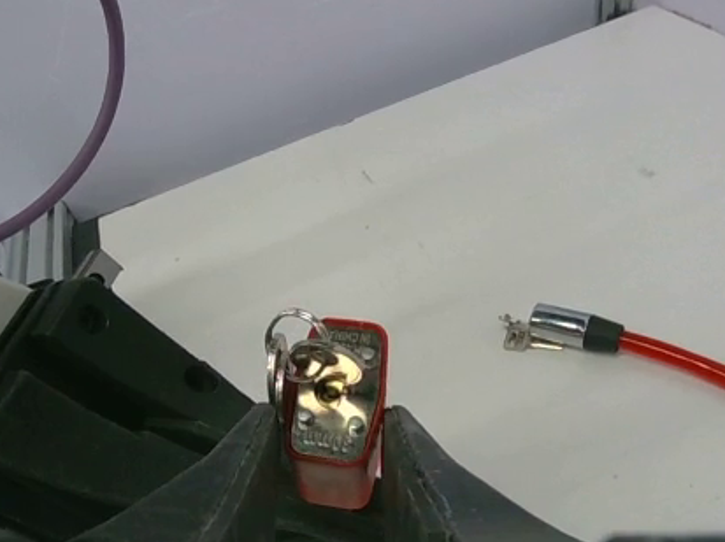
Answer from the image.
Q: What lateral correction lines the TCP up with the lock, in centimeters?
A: Estimate: 0.1 cm to the left.
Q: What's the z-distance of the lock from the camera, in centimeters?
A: 13.7 cm.
